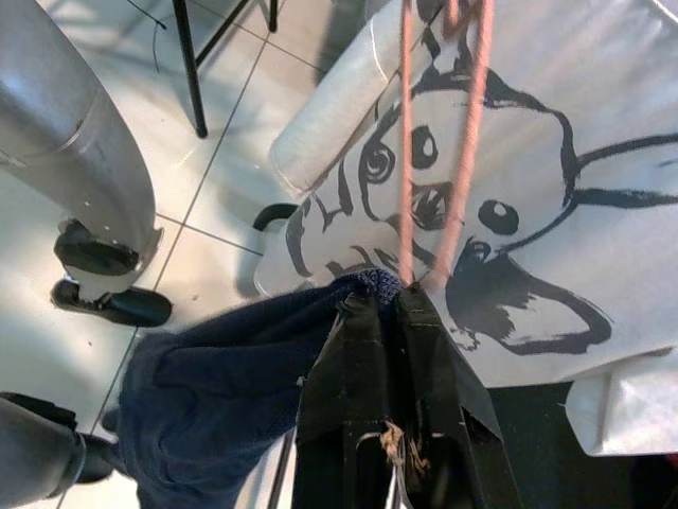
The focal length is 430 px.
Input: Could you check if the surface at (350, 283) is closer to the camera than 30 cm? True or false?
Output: true
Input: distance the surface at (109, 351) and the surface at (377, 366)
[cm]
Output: 77.1 cm
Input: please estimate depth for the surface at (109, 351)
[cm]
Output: 71.7 cm
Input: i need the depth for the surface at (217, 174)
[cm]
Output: 89.4 cm
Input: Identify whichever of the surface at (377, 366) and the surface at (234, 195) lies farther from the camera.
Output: the surface at (234, 195)
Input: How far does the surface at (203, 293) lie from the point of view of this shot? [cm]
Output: 80.6 cm
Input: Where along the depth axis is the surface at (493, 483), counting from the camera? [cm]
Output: 6.1 cm
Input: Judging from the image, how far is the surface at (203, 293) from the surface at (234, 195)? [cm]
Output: 21.6 cm
